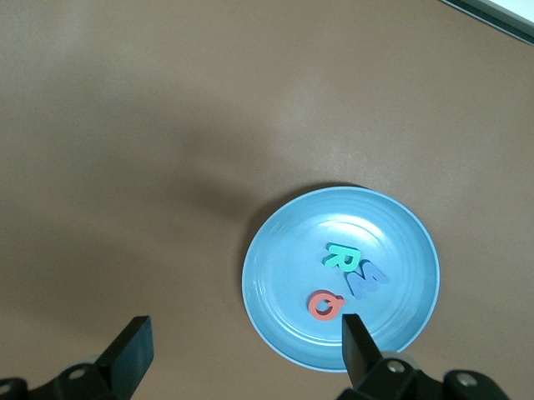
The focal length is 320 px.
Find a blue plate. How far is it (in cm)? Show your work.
Position in the image: (288, 242)
Endpoints: (246, 311), (433, 244)
Span in the image = √((433 − 246)² + (311 − 244)²) = 199 px
Physical span ≈ 19.5 cm
Depth = focal length × physical span / span in the image = 320 × 19.5 / 199 = 31.4 cm
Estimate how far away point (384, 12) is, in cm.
30.3
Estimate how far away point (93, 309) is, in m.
0.355
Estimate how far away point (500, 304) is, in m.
0.345
